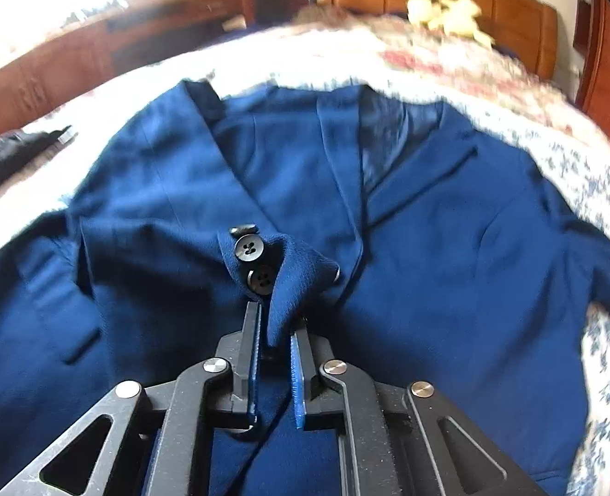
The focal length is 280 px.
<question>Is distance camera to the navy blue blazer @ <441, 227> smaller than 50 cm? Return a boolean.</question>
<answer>True</answer>
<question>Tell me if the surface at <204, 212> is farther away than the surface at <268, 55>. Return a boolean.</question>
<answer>False</answer>
